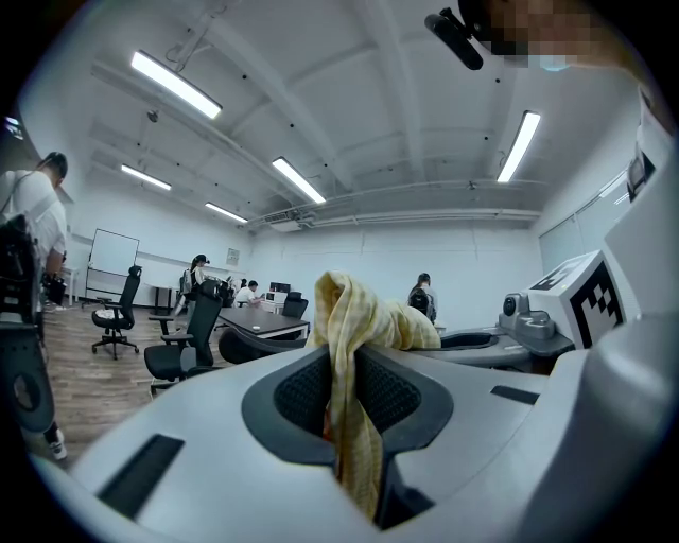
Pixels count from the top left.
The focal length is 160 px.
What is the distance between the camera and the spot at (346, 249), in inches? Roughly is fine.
171 in

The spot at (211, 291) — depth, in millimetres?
1279 mm

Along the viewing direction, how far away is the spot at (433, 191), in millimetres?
3481 mm

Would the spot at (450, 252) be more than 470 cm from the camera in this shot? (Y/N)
N

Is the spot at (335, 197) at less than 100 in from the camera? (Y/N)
N

